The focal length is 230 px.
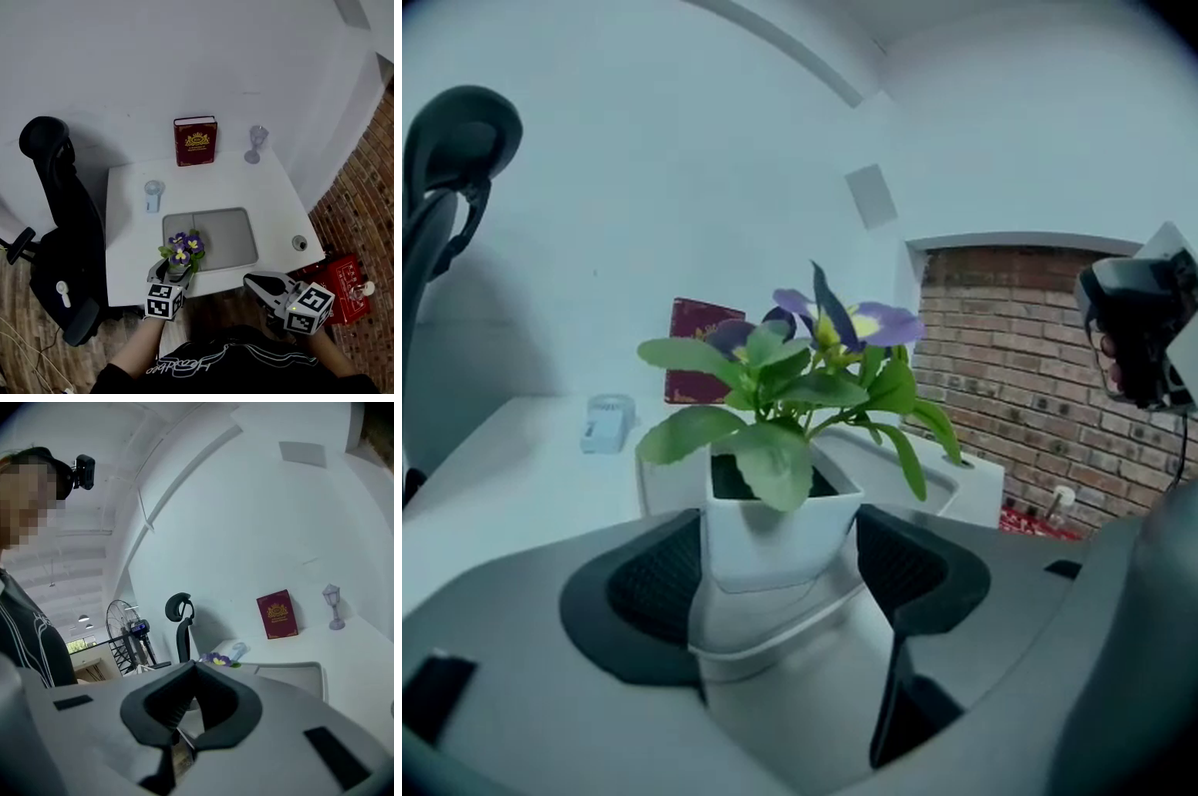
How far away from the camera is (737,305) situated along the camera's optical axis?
543 millimetres

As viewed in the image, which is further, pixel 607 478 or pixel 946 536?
pixel 607 478

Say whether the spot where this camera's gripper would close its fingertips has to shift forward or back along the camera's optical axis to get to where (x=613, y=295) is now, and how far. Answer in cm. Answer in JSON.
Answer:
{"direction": "forward", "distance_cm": 24.6}

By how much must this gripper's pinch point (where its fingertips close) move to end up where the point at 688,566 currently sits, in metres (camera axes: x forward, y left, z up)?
(-0.045, 0.036, -0.006)

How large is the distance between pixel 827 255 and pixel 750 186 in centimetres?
31.9

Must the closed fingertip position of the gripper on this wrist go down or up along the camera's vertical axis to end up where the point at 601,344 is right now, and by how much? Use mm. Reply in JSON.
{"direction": "up", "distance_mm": 159}

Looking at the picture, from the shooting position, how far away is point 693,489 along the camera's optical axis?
18.4 cm

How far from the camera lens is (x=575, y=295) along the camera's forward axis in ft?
1.004

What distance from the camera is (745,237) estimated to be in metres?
0.508

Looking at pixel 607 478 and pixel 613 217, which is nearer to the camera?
pixel 607 478

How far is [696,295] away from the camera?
471 millimetres

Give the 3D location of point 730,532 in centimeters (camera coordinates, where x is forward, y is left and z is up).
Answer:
(7.3, 2.3, -4.7)

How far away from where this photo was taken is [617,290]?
35.8cm

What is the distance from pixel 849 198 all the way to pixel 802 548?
102.7 cm

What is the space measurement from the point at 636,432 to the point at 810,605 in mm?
304

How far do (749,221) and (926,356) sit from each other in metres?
0.778

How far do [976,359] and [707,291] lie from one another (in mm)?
885

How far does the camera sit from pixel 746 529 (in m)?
0.074

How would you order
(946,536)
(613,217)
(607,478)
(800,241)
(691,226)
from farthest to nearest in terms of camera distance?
(800,241) > (691,226) > (613,217) > (607,478) > (946,536)

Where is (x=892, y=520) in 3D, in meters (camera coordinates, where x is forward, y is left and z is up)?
(0.073, -0.032, -0.041)

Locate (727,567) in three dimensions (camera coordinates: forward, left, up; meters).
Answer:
(0.080, 0.028, -0.070)

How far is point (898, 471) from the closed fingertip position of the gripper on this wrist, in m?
0.232

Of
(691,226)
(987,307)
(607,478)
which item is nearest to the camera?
(607,478)

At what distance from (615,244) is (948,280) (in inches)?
41.54

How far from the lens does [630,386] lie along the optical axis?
418 millimetres

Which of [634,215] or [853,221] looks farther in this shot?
[853,221]

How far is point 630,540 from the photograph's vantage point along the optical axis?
51mm
